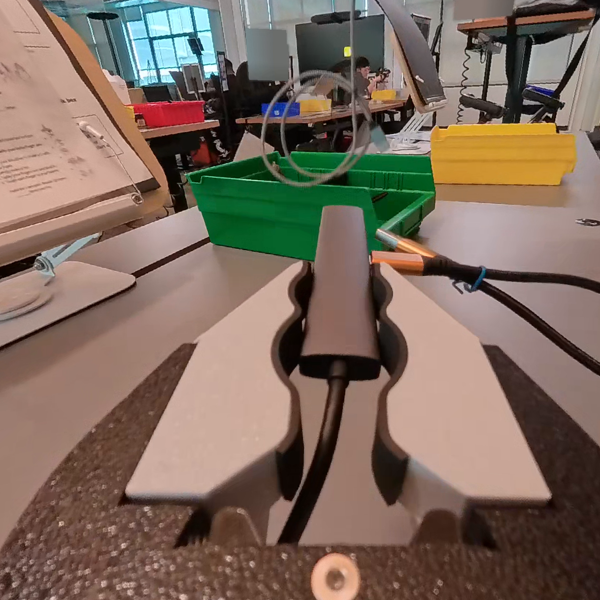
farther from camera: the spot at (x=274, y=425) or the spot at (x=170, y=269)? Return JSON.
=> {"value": "spot at (x=170, y=269)"}
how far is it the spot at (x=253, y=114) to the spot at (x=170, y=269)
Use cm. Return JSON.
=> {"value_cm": 370.6}
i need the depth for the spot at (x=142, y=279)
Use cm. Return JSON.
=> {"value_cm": 52.0}
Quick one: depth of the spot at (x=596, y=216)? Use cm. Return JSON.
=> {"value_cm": 57.5}
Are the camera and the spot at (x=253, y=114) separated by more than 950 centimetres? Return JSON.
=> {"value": false}
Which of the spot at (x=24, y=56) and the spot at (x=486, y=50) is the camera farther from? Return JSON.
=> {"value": "spot at (x=486, y=50)"}
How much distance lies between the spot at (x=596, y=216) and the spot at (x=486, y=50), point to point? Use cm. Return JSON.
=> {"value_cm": 297.1}
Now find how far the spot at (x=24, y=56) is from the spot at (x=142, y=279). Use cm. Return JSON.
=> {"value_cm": 24.3}
